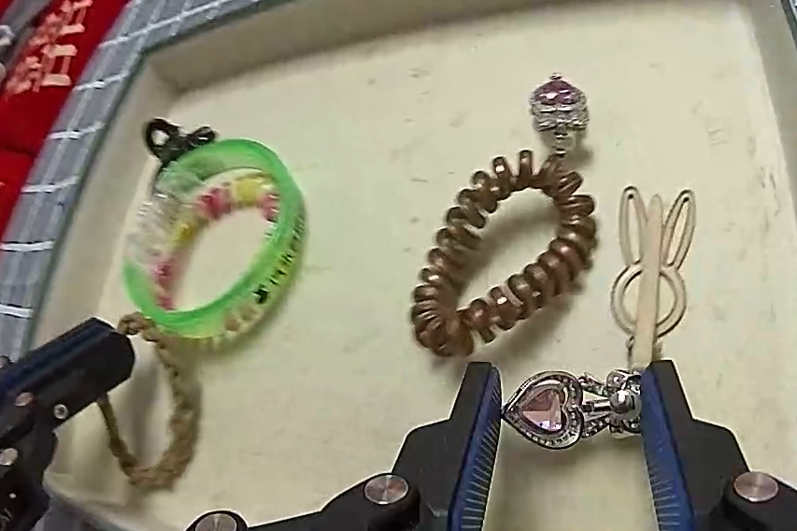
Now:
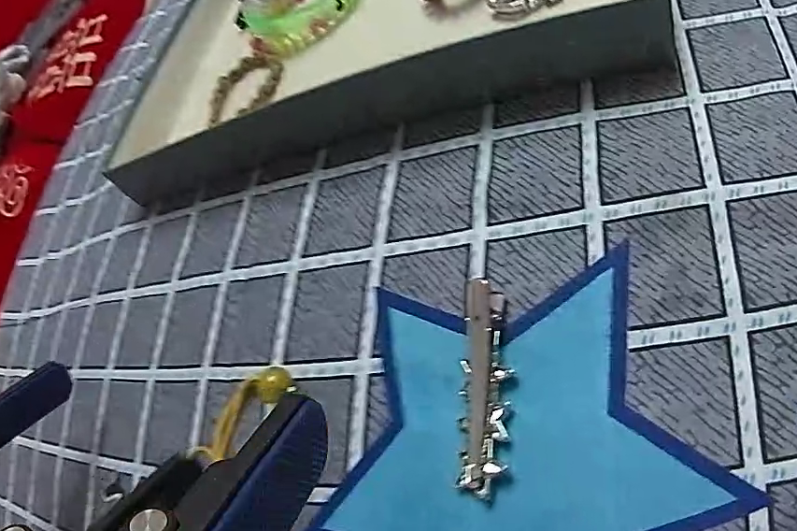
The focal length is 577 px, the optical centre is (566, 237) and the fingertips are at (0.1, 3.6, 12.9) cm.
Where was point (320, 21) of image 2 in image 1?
[239, 313]
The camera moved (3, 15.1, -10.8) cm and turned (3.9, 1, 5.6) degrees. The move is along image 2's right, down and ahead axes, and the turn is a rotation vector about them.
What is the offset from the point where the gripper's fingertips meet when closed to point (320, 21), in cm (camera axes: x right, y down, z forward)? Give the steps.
Match in image 1: (239, 313)
Lens distortion: too large to triangulate
Estimated depth ≈ 27.2 cm
Right of the camera ≈ -13.1 cm
Down from the camera ≈ -11.5 cm
From the fingertips = (right, down, depth) - fingertips = (-13.1, -11.5, 27.2) - (0.1, 3.6, 12.9) = (-13.2, -15.1, 14.3) cm
Between the fingers? no
